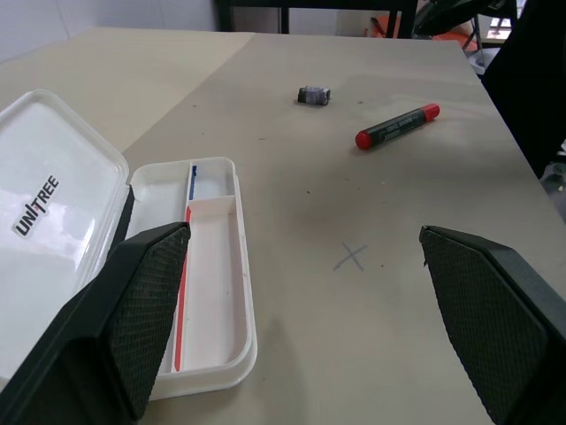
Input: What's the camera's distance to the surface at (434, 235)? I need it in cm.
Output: 9.4 cm
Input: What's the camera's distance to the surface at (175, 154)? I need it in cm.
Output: 30.2 cm
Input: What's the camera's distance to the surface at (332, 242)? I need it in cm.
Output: 21.6 cm
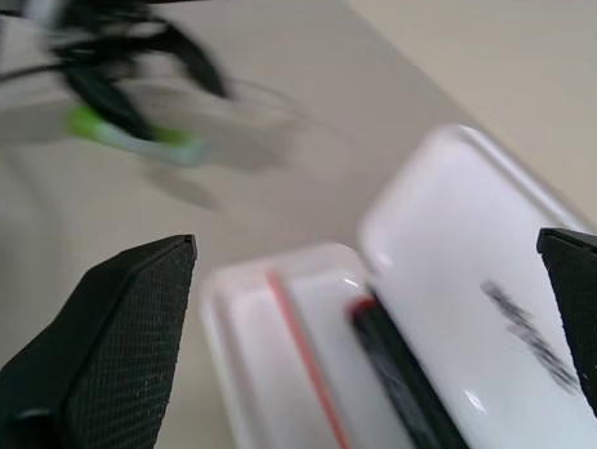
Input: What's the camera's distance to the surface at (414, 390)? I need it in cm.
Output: 21.5 cm
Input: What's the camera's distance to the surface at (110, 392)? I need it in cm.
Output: 6.5 cm
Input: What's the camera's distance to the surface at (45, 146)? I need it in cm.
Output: 36.9 cm
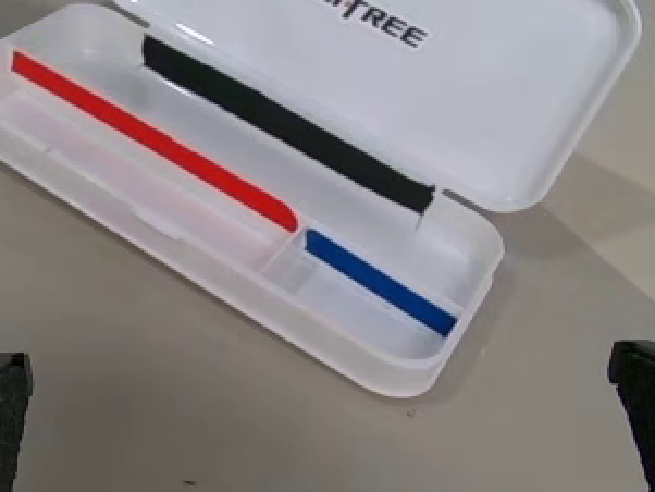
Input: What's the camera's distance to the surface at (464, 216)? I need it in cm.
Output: 28.8 cm
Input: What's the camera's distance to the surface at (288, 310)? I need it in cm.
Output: 23.6 cm
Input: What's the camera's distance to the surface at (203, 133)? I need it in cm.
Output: 30.2 cm
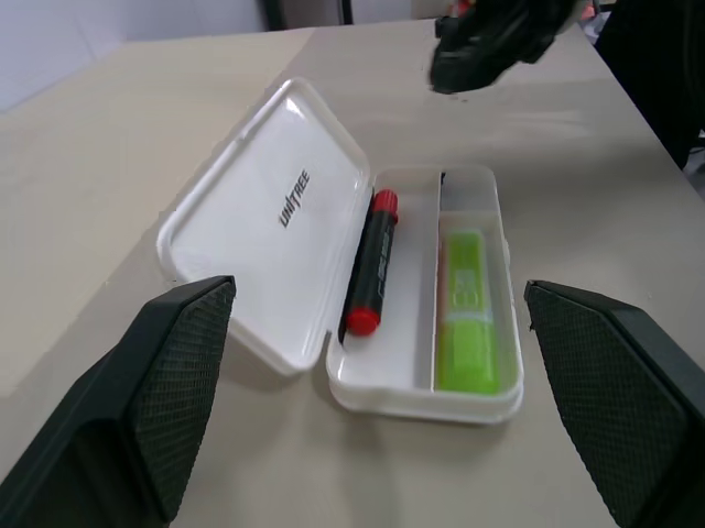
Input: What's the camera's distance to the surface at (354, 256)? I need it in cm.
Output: 25.2 cm
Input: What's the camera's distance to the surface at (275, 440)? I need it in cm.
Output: 18.7 cm
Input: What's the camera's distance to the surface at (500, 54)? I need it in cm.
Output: 23.8 cm
